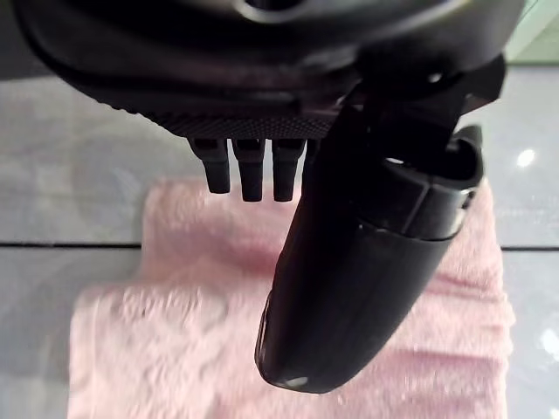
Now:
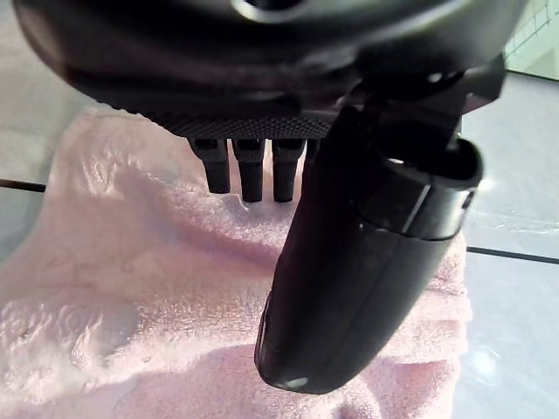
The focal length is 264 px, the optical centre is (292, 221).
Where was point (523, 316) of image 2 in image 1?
out of view
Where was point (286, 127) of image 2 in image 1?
on the gripper
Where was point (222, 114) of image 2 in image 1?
on the gripper
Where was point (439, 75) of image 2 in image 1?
on the gripper
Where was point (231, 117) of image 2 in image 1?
on the gripper
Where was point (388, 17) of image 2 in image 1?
on the gripper
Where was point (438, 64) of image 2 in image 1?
on the gripper
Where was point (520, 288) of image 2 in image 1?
out of view
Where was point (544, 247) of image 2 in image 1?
out of view
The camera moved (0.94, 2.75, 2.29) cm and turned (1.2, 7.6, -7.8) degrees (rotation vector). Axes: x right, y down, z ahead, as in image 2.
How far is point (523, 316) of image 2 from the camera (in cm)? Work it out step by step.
Match in image 1: out of view, so can't triangulate
Estimated depth ~ 27.9 cm
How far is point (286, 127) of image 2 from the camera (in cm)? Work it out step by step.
Match in image 1: it moves with the camera, so can't triangulate
Estimated depth ~ 7.7 cm
